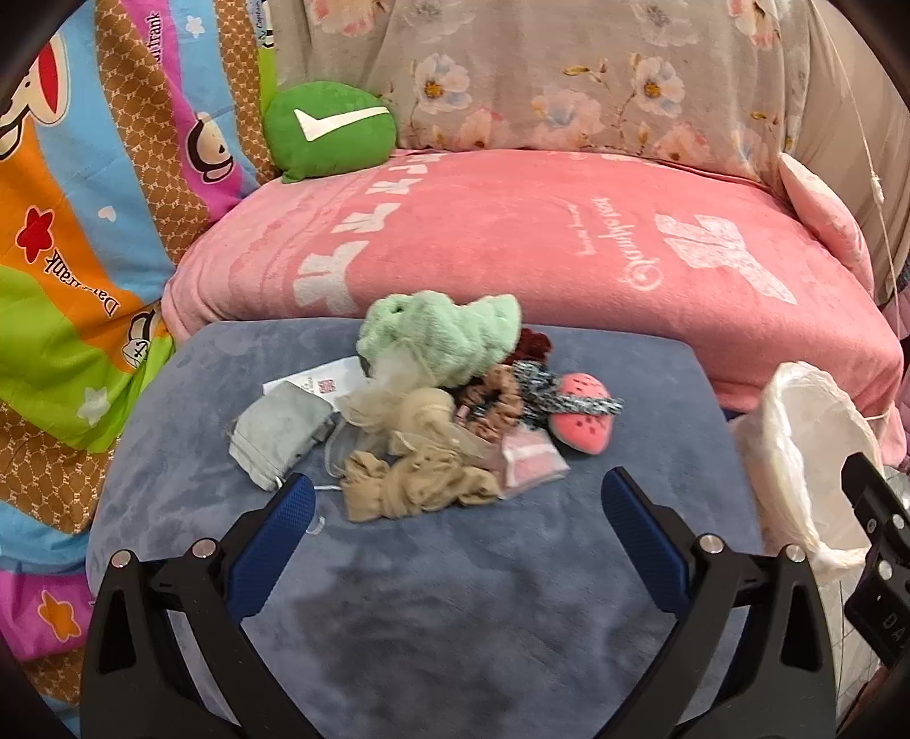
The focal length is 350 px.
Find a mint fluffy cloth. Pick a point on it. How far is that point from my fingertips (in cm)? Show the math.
Where the fingertips would meet: pixel (454, 460), depth ≈ 13.1 cm
Mint fluffy cloth: pixel (459, 342), depth ≈ 24.8 cm
Ahead = object depth − fingertip depth = 24.8 − 13.1 = 11.7 cm
Right of the fingertips ≈ 0.3 cm
Down from the fingertips ≈ -5.4 cm
Straight-line distance = √(ahead² + right² + down²) = √(11.7² + 0.3² + (-5.4)²) = 12.9 cm
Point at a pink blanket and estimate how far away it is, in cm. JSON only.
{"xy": [614, 242], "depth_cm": 41.1}
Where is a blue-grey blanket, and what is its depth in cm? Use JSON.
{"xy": [510, 619], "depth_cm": 18.5}
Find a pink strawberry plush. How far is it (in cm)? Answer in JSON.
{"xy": [583, 432], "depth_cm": 25.2}
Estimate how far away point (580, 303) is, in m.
0.371
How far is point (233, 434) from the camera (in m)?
0.300
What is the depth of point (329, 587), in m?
0.204
